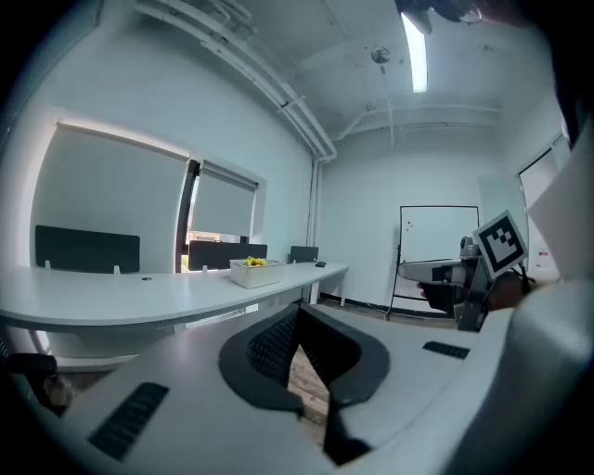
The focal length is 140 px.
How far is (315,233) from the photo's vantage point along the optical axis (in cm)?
247.9

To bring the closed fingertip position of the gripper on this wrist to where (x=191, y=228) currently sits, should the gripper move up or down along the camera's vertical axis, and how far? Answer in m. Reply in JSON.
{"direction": "up", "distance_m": 0.127}

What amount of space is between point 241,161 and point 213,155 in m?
0.301

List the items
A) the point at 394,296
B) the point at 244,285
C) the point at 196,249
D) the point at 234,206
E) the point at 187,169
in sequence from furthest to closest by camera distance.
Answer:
the point at 394,296 → the point at 234,206 → the point at 187,169 → the point at 196,249 → the point at 244,285

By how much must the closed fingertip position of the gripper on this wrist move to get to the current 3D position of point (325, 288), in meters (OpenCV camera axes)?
(0.544, 0.931, 2.455)

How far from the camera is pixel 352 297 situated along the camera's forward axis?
2.277 m

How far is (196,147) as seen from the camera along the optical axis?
0.891m

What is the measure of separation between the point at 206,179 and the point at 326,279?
2.433 metres

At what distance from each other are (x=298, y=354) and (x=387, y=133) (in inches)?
146.03

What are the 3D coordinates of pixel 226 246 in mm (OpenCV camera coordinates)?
(-597, 82, 1129)

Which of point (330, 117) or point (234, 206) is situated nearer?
point (234, 206)

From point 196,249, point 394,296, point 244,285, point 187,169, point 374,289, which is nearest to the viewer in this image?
point 244,285

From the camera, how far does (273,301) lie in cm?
160.9

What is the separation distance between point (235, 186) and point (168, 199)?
0.712m

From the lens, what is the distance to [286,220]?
1.916 meters

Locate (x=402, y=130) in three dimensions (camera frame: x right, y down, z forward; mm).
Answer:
(1966, -1985, 1852)

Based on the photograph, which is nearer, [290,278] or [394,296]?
[290,278]

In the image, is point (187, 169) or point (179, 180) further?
point (187, 169)

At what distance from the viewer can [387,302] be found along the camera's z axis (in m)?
1.967

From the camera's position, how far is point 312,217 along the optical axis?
242.3 cm

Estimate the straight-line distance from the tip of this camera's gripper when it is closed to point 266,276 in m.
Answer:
0.842

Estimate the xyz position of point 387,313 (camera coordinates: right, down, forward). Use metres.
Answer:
(1.465, 1.232, 1.861)

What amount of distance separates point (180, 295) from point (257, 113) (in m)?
1.971

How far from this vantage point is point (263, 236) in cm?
157.5

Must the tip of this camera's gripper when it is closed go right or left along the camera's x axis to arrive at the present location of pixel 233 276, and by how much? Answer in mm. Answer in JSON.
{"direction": "left", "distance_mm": 433}

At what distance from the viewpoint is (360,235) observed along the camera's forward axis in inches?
89.97

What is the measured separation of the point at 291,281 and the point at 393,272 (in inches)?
73.02
